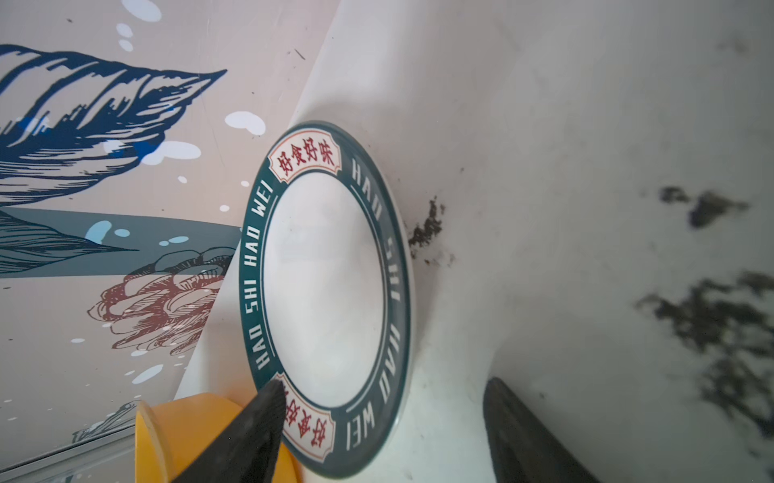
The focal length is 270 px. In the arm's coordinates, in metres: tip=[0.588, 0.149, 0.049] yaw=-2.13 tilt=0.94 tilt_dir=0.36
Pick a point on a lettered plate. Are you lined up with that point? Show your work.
Lettered plate: at (326, 280)
Going straight down, the gripper lands at: (434, 367)
Offset right in the picture ≈ -0.072 m
Offset up in the picture ≈ 0.029 m
Picture right, in the arm's axes = (cos(yaw), sin(yaw)) = (cos(-2.13), sin(-2.13)) = (-0.531, -0.848)
Picture up, in the arm's axes = (-sin(yaw), cos(yaw)) = (0.848, -0.531)
Move = offset right · picture right + offset up · picture up = -0.072 · (-0.531, -0.848) + 0.029 · (0.848, -0.531) = (0.063, 0.046) m
Goal = tip + move = (0.588, 0.149) + (0.063, 0.046) = (0.651, 0.195) m
Distance to move = √(0.063² + 0.046²) = 0.078 m
Lined up (within 0.02 m)? 0.078 ≥ 0.02, so no
